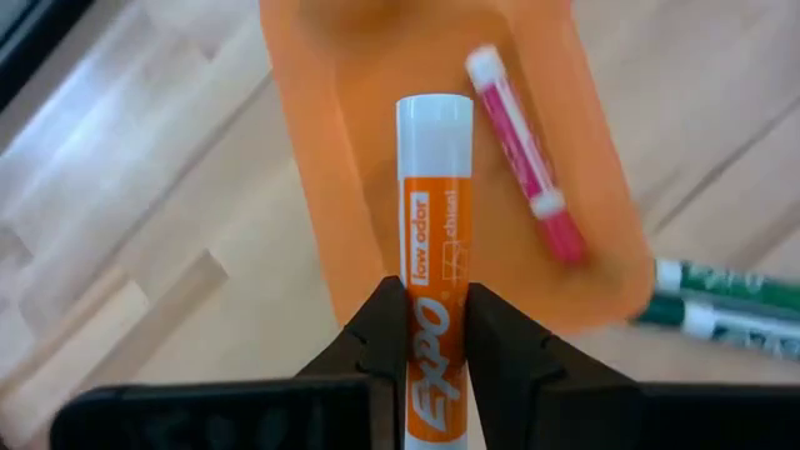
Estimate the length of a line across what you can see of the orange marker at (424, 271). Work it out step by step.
Physical span ≈ 1.6 cm
Edges: (400, 271), (468, 271)
Span in the image = 468 - 400 = 68 px
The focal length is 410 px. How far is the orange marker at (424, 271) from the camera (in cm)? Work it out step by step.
Distance = focal length · physical span / span in the image = 410 · 1.6 / 68 = 9.6 cm
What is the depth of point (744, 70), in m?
0.210
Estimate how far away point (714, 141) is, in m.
0.211
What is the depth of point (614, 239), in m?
0.190
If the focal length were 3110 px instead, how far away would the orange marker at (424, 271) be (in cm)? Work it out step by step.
Distance = focal length · physical span / span in the image = 3110 · 1.6 / 68 = 73.2 cm
